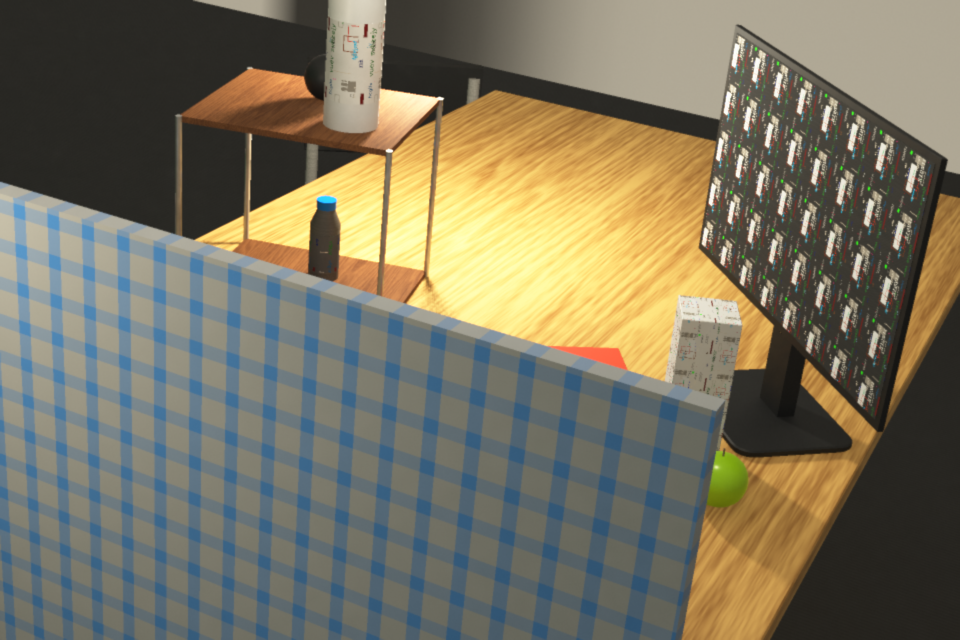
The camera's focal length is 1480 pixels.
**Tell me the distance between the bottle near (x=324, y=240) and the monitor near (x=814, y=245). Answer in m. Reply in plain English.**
roughly 0.74 meters

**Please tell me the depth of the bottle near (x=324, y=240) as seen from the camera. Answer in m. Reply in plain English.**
It's about 2.20 meters away.

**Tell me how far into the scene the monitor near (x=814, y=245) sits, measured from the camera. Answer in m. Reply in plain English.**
About 1.83 meters from the camera.

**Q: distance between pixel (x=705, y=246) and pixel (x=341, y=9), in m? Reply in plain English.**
Close to 0.63 meters.

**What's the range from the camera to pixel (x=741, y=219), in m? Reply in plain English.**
Looks like 2.03 meters.

